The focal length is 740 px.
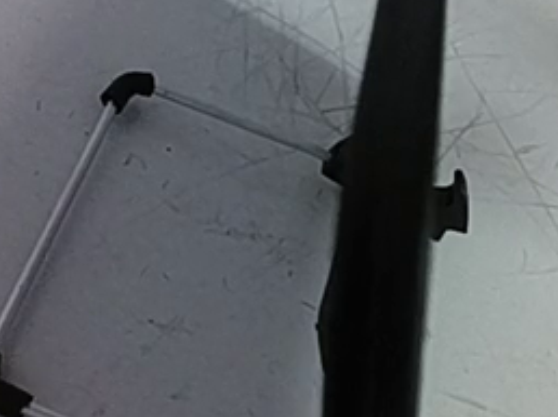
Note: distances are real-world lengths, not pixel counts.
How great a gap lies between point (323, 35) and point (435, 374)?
203mm

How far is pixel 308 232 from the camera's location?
0.320 meters

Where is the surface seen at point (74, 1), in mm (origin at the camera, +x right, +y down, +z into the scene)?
(-101, -98, 340)

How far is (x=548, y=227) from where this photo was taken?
39.5 cm

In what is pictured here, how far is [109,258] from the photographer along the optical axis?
272 mm

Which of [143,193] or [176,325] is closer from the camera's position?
[176,325]

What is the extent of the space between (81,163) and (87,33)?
3.02 inches

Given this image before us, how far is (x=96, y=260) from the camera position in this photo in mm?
269

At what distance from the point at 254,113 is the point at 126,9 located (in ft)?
0.274

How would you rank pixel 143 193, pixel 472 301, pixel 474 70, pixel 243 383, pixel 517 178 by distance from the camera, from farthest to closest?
pixel 474 70, pixel 517 178, pixel 472 301, pixel 143 193, pixel 243 383

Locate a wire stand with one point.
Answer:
(50, 225)

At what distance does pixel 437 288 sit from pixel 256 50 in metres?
0.152

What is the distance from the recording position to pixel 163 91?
33.2 cm

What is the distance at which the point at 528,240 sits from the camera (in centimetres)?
38.1

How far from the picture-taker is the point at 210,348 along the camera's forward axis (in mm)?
268

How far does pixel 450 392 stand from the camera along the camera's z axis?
301 mm

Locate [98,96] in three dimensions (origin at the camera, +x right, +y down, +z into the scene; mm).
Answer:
(-79, -48, 313)

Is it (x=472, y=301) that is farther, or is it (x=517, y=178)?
(x=517, y=178)
